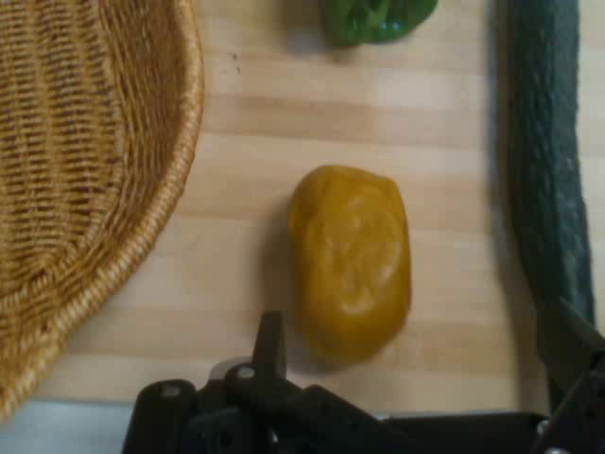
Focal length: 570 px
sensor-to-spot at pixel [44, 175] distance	29.6 centimetres.
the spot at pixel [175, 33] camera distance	26.3 centimetres.
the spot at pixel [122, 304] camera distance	28.9 centimetres.
